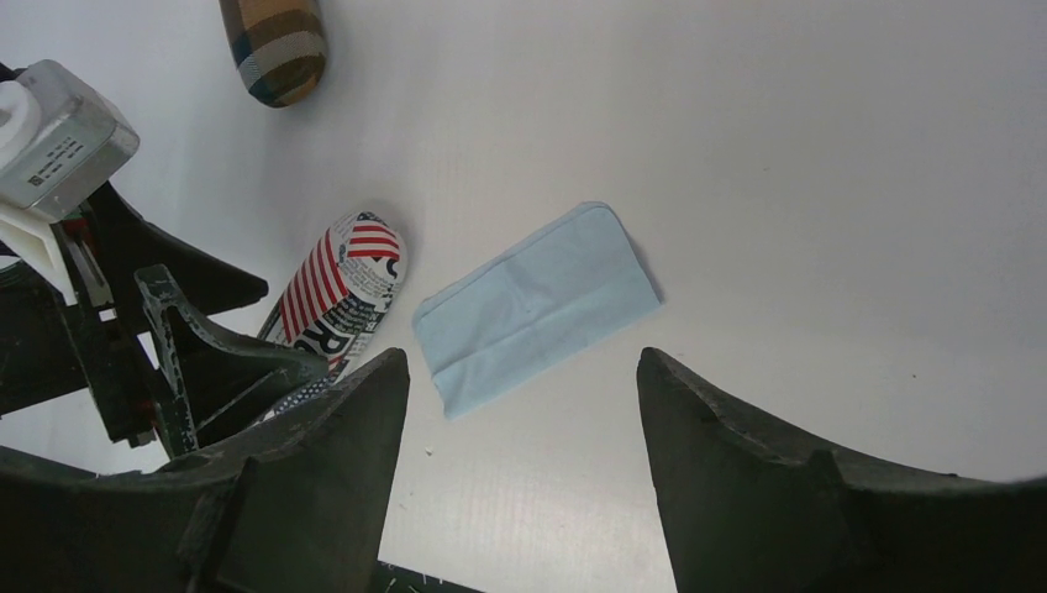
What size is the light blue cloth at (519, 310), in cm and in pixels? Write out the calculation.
Real size ≈ 13.4 cm
Edges: (426, 361), (631, 250)
Apparent size = sqrt((631 - 426)^2 + (361 - 250)^2) = 233 px
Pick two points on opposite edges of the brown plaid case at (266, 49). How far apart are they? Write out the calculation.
Real size ≈ 6.0 cm
Edges: (234, 57), (323, 36)
Apparent size = sqrt((323 - 234)^2 + (57 - 36)^2) = 91 px
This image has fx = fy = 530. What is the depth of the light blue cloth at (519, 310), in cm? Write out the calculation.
Depth = focal length * real size / apparent size = 530 * 13.4 / 233 = 30.5 cm
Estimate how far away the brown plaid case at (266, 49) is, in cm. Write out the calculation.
Depth = focal length * real size / apparent size = 530 * 6.0 / 91 = 34.9 cm
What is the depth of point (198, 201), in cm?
40.7
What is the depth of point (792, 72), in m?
0.245
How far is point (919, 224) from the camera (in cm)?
22.1
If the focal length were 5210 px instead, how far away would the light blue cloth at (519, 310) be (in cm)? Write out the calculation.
Depth = focal length * real size / apparent size = 5210 * 13.4 / 233 = 299.6 cm
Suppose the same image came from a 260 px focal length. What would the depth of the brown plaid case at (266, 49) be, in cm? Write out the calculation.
Depth = focal length * real size / apparent size = 260 * 6.0 / 91 = 17.1 cm
